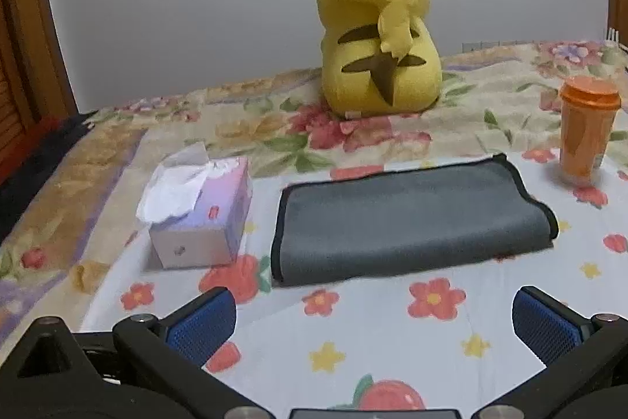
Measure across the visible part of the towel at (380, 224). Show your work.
True span ≈ 30.2 cm
Endpoints: (273, 240), (540, 201)
Span in pixels = √((540 − 273)² + (240 − 201)²) = 270 px
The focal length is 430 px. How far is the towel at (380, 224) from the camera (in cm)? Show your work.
Depth = focal length × true span ÷ span in pixels = 430 × 30.2 ÷ 270 = 48.1 cm
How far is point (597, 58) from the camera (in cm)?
101.7
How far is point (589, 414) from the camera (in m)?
0.056
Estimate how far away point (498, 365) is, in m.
0.324
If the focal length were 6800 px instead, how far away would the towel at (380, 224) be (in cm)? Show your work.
Depth = focal length × true span ÷ span in pixels = 6800 × 30.2 ÷ 270 = 760.6 cm
